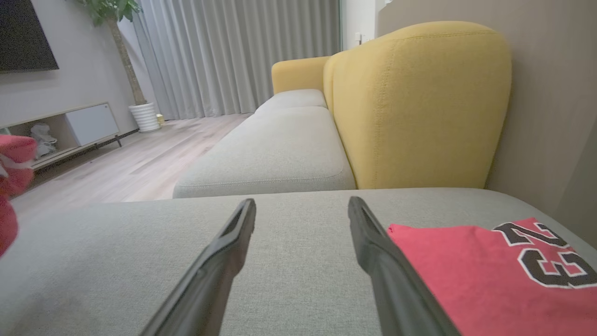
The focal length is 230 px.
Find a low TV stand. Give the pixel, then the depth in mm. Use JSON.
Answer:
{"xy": [70, 130], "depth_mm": 2064}

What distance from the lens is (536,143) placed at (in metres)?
0.449

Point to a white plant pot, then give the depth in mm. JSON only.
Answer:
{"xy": [145, 117], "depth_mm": 3154}

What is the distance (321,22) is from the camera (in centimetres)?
323.4

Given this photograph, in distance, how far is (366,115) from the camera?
0.574m

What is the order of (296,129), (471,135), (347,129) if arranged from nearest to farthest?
1. (471,135)
2. (347,129)
3. (296,129)

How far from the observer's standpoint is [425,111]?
19.44 inches

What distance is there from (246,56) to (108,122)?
6.828 ft

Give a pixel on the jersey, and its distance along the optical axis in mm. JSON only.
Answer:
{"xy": [466, 270], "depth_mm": 225}

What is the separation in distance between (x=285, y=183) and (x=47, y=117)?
8.962ft

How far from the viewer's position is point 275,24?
326.3 cm

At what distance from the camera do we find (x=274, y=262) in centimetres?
30.8

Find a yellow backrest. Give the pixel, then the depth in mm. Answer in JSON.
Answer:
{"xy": [419, 108], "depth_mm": 493}

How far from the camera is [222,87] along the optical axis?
3.667 meters

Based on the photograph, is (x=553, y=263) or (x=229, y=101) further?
(x=229, y=101)

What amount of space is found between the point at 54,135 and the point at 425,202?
122.59 inches

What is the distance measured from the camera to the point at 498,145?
21.11 inches

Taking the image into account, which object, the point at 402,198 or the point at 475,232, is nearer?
the point at 475,232

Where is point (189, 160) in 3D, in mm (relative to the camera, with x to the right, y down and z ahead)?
(-933, -221, 1942)

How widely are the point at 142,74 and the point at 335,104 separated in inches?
139.99

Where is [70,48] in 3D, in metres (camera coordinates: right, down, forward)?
(-2.466, -1.485, 2.331)
